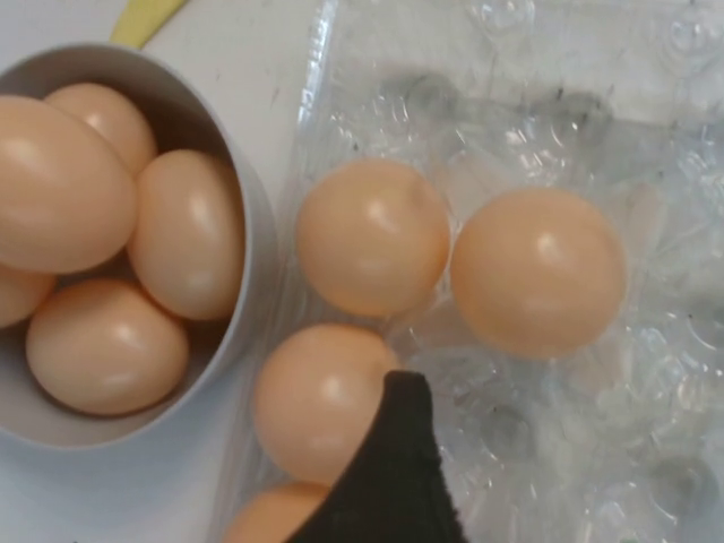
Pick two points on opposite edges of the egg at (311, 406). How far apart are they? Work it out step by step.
Physical size ≈ 4.5 cm
Endpoints: (282, 470), (349, 324)
Size in the image = √((349 - 282)² + (470 - 324)²) = 161 px
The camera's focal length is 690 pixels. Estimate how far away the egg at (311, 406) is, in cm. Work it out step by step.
Depth = focal length · physical size / size in the image = 690 · 4.5 / 161 = 19.3 cm
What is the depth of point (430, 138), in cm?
21.6
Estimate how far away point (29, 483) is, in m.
0.260
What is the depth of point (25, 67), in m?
0.207
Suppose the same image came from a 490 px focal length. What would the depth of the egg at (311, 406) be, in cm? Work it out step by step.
Depth = focal length · physical size / size in the image = 490 · 4.5 / 161 = 13.7 cm
